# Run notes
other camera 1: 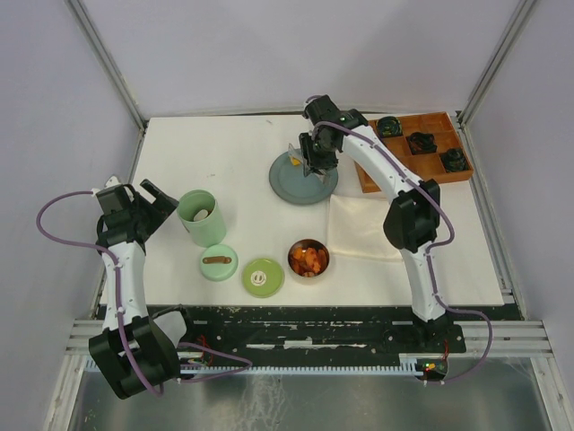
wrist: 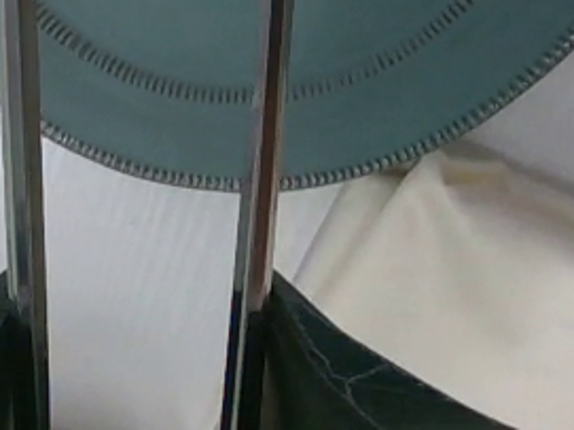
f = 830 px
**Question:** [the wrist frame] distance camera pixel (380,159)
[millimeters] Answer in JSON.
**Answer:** {"estimate_mm": 252}

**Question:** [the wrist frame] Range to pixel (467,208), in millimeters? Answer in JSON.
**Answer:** {"estimate_mm": 254}

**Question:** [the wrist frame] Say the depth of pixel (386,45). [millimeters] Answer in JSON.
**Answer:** {"estimate_mm": 244}

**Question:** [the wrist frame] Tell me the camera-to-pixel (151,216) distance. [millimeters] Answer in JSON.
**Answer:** {"estimate_mm": 286}

